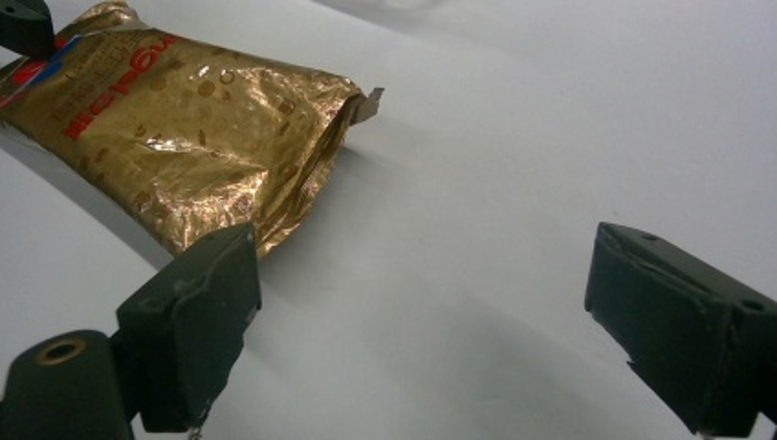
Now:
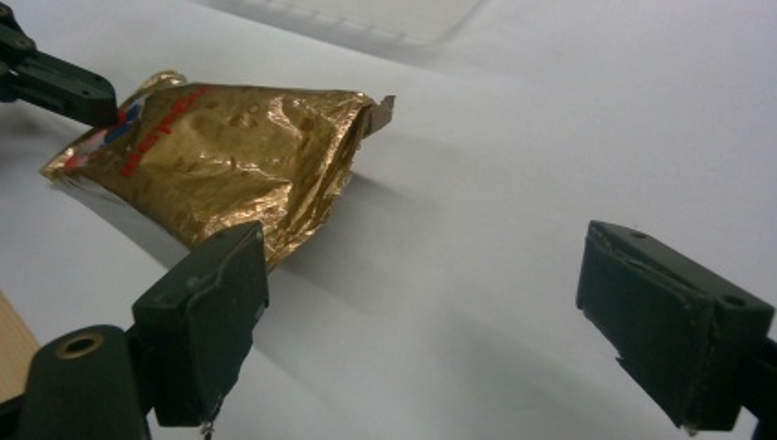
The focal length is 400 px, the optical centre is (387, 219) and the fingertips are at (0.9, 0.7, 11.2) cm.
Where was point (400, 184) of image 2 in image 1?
[375, 152]
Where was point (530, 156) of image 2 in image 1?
[512, 134]
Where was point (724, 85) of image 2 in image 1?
[713, 78]
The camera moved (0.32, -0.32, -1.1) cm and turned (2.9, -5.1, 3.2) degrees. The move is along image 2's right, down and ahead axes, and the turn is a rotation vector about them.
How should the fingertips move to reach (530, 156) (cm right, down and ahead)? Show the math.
Match in image 1: (512, 134)
Lens distortion: small
With the camera's turn undone = (512, 134) rotated by (-2.9, 5.1, -3.2) degrees = (546, 145)
Disparity in x = 546 - 530 = 16 px
Pixels from centre = 546 - 387 = 159 px
Depth = (focal length × move right - pixels from centre × move ahead) / disparity = (400 × 0.32 - 159 × (-1.1)) / 16 = (128 - (-174.9)) / 16 = 302.9 / 16 = 18.9 cm
Right of the camera = (x - centre x) × depth / focal length = (530 - 387) × 18.9 / 400 = 6.8 cm
Down from the camera = (y - centre y) × depth / focal length = (156 - 219) × 18.9 / 400 = -3.0 cm
From the fingertips = (right, down, depth) - fingertips = (6.8, -3.0, 18.9) - (0.9, 0.7, 11.2) = (5.9, -3.7, 7.7) cm
Would closing now pinch that exact spot? no
